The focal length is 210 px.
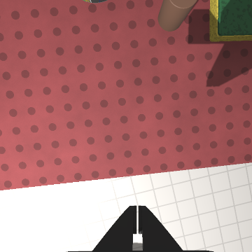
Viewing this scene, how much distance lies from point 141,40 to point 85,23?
73 mm

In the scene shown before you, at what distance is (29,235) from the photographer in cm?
30.8

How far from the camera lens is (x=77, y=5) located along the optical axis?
267mm

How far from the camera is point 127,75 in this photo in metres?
0.28

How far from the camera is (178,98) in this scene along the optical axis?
0.28 metres

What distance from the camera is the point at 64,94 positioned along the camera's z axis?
0.28 m

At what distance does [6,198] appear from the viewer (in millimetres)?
302

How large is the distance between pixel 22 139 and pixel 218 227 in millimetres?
298

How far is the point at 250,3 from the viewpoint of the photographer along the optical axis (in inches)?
9.09

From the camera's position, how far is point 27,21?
271 mm

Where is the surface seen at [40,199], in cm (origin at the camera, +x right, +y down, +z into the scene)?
(-11.6, 10.1, 30.1)

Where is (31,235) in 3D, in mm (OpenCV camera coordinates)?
(-131, 153, 308)

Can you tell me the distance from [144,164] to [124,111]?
77mm

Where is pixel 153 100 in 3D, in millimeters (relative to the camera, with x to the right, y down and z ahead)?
(36, -34, 279)

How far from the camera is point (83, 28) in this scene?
0.27 metres

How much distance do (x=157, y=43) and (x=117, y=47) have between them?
0.05 meters
